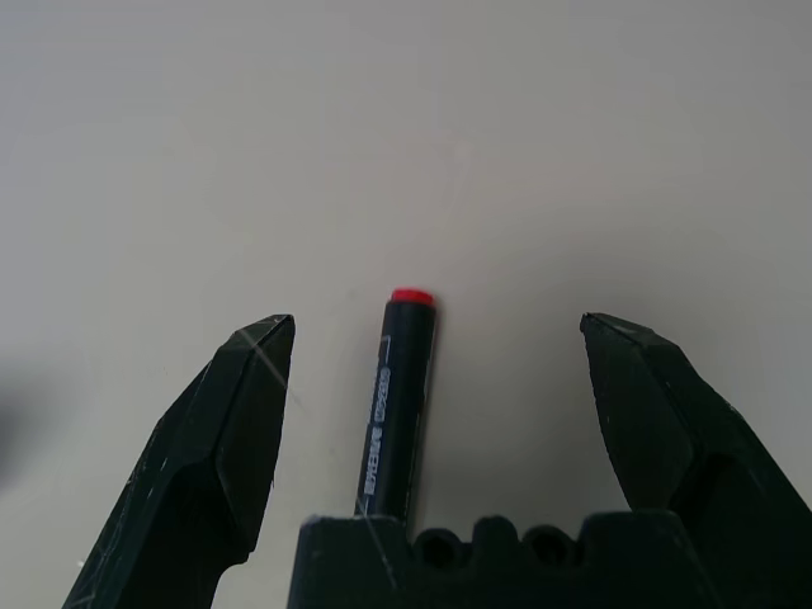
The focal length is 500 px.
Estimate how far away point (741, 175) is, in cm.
19.3
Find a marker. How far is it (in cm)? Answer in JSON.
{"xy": [407, 335], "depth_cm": 16.9}
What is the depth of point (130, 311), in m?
0.201
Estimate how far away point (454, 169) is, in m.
0.207
